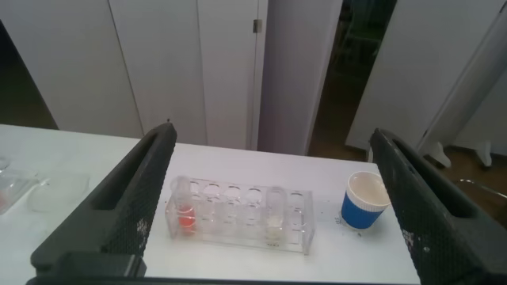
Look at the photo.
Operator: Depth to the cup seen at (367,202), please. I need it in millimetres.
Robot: 407 millimetres
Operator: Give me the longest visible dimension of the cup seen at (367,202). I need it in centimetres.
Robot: 10.2 centimetres
